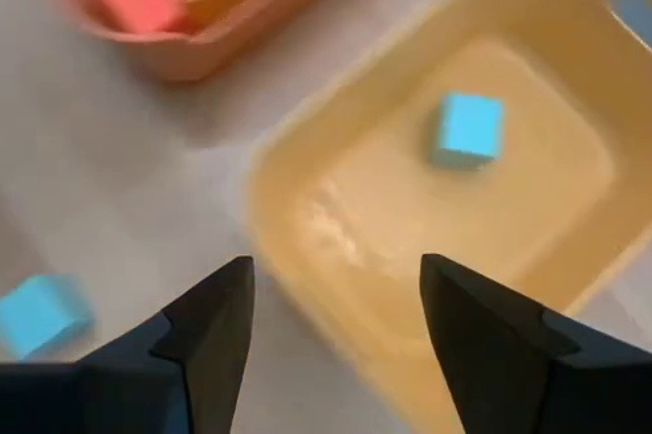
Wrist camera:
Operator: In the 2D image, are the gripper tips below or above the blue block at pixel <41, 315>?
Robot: above
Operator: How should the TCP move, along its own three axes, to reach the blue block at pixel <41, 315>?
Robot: left: 13.1 centimeters / down: 6.7 centimeters / forward: 7.4 centimeters
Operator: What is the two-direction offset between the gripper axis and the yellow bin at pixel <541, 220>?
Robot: right: 12.4 centimeters / down: 3.8 centimeters
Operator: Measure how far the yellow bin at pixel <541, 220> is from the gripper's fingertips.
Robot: 17.7 centimeters
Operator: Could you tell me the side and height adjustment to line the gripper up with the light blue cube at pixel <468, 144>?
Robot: right: 7.5 centimeters / up: 0.6 centimeters
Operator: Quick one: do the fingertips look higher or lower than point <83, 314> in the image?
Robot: higher
